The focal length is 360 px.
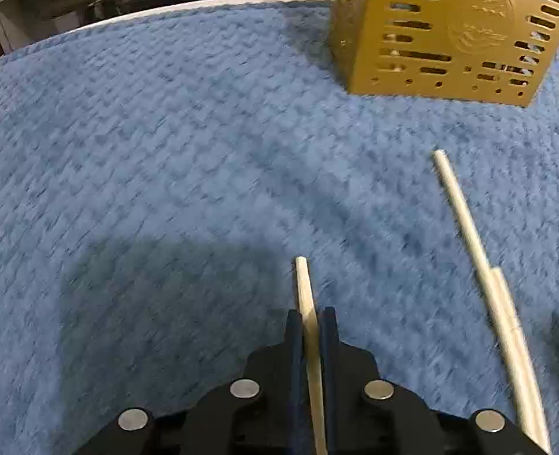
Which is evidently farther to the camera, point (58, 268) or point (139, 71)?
point (139, 71)

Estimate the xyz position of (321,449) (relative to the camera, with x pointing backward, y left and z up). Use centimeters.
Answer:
(-10.5, -1.3, -7.6)

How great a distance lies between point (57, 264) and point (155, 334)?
65 mm

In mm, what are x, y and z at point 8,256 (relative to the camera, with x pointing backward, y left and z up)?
(-150, 145, -14)

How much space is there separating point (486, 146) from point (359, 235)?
11.2 centimetres

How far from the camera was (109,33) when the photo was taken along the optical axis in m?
0.273

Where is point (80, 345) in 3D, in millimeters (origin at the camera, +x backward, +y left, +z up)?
(-128, 85, -48)

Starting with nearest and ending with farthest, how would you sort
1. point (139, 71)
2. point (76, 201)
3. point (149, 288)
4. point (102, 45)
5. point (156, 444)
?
point (156, 444), point (149, 288), point (76, 201), point (139, 71), point (102, 45)

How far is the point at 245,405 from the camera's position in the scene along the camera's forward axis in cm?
7.3

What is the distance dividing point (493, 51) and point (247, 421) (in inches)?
9.48

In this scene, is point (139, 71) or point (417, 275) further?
point (139, 71)

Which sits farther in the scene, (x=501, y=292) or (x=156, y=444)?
(x=501, y=292)

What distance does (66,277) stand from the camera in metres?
0.145

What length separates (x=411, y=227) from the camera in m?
0.158

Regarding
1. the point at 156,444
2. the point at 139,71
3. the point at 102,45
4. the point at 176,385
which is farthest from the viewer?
the point at 102,45

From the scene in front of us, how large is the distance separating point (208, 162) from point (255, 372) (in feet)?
0.392

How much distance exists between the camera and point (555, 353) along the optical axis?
121mm

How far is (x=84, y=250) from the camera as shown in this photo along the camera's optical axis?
0.152 metres

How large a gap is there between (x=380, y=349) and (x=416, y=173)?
9.5cm

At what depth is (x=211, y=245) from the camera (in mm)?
154

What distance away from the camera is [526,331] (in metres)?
0.128

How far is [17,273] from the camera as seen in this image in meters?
0.145

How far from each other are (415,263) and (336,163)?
0.065 meters
